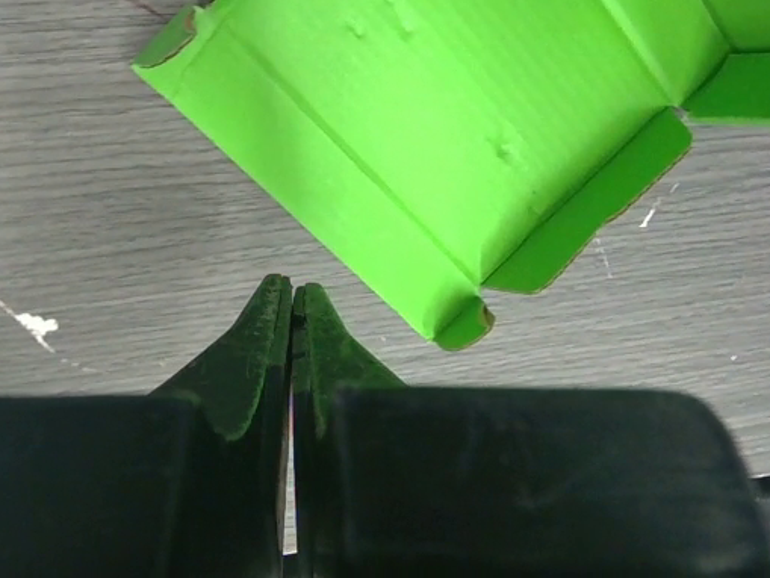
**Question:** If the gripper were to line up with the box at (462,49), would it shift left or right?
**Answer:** right

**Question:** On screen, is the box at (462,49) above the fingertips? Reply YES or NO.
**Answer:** YES

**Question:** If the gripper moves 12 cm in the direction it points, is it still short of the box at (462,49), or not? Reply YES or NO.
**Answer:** NO

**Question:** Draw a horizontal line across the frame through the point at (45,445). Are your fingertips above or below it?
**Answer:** above

